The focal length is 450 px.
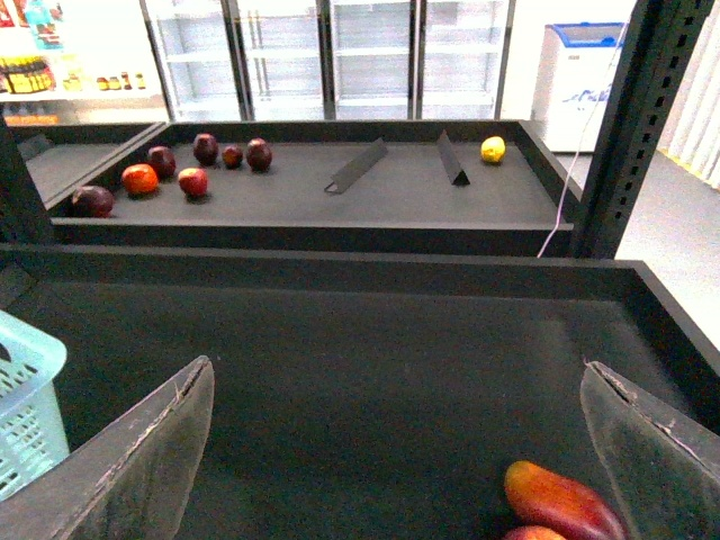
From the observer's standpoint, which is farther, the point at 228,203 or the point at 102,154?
the point at 102,154

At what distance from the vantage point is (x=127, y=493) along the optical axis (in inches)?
2.67

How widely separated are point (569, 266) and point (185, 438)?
771 mm

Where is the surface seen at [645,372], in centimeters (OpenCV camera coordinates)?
(40.9, 14.0, 63.8)

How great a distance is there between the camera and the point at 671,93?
625 mm

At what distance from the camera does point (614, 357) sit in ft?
2.179

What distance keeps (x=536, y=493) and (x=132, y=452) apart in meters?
0.485

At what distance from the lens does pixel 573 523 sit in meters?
0.429

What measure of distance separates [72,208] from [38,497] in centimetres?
116.4

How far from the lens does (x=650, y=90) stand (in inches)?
24.47

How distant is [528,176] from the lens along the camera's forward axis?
4.067 feet

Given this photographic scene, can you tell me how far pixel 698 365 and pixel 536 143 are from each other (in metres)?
0.865

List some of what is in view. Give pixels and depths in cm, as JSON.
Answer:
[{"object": "dark purple fruit", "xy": [92, 201], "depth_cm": 102.5}, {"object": "orange fruit", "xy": [140, 178], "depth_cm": 116.4}, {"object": "apple", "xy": [192, 181], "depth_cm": 113.9}]

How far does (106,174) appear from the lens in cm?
115.4

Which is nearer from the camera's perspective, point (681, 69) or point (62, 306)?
point (681, 69)

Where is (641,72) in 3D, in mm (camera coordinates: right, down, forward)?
(396, -285, 624)

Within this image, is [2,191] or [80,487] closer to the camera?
[80,487]

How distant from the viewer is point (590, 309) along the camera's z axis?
29.80 inches
